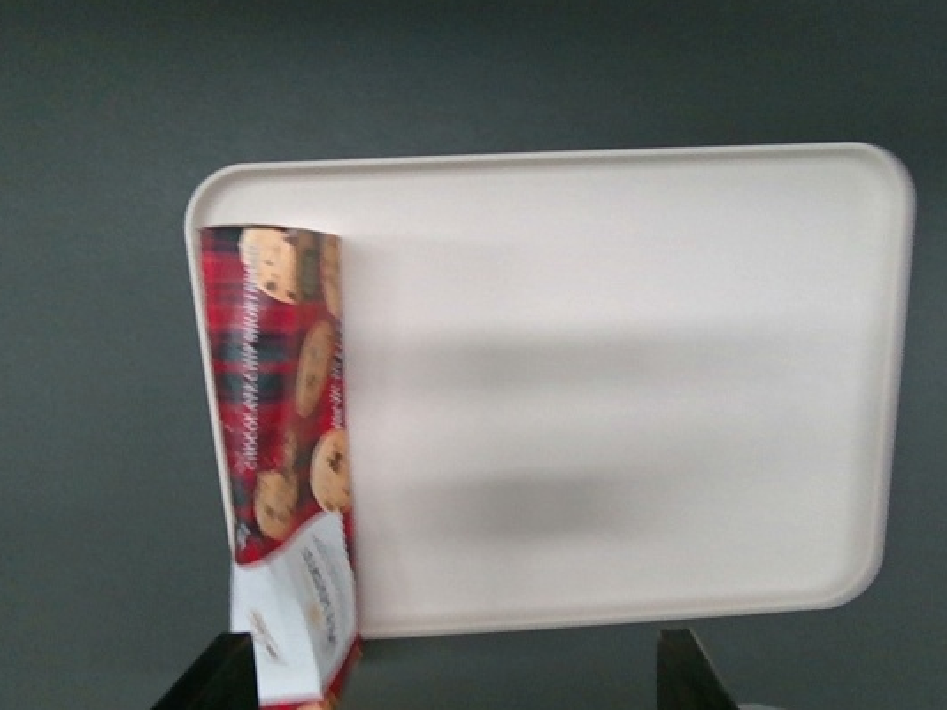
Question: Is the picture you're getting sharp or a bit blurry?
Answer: A bit blurry

Question: Advance the TCP 0.098 meters along its approach direction: would it remain short of the red cookie box at (x=285, y=439)?
Answer: Yes.

Question: I want to know the distance between the gripper fingertips and the cream-white tray at (x=638, y=385). Round it.
Answer: 0.25 meters.

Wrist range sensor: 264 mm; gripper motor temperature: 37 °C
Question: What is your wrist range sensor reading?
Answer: My wrist range sensor reads 264 mm.

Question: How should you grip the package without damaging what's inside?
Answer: Gently, across its narrow sides

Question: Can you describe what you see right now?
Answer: A long red plaid package with cookie pictures lies along the left side of a pale, rounded tray on a dark grey-green surface.

Question: Q: in the gripper's frame, how should the end effector translate to align with the red cookie box at (x=285, y=439)? Round it.
Answer: 0.08 meters to the left; 0.02 meters up.

